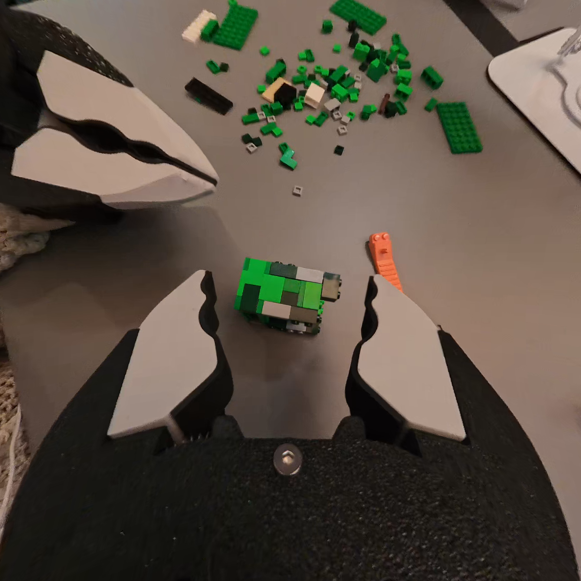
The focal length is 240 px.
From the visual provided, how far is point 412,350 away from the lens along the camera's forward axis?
0.260ft

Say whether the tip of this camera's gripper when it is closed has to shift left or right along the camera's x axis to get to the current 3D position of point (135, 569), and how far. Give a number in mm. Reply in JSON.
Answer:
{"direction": "left", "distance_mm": 24}

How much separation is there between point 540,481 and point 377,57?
38.2 cm

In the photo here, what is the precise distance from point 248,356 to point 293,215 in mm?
133

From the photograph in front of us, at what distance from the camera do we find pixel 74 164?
119mm

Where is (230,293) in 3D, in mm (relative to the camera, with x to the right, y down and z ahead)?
(-51, 2, 207)

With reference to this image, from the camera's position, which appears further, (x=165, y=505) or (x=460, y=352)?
(x=460, y=352)

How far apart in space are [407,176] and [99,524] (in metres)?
0.30

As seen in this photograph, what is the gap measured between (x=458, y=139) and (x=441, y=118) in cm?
3.1

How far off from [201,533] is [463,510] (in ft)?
0.15

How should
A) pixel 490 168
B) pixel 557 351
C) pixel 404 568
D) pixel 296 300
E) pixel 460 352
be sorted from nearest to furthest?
pixel 404 568
pixel 460 352
pixel 296 300
pixel 557 351
pixel 490 168

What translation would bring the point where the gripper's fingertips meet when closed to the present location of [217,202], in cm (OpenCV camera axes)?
(-6.9, -7.3, 8.5)

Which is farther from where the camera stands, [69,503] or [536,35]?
[536,35]

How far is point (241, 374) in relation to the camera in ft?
0.63

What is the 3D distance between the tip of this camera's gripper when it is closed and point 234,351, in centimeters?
9.0

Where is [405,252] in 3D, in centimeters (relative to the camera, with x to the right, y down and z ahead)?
(10.6, -3.5, 22.5)

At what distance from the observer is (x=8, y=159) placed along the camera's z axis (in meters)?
0.12

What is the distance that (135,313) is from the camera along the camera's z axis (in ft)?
0.65

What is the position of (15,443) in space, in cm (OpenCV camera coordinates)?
(-18.1, 10.1, 16.1)

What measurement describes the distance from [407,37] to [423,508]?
445mm

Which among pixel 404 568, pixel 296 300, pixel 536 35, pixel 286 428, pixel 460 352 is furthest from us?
pixel 536 35

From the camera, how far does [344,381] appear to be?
0.636 ft

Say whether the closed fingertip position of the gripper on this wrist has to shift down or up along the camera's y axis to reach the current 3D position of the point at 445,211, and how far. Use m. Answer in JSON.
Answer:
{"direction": "up", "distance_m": 0.068}

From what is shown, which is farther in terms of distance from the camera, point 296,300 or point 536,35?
point 536,35

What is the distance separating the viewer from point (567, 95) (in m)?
0.27

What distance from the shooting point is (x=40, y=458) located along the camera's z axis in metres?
0.05

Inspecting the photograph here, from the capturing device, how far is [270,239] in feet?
0.73
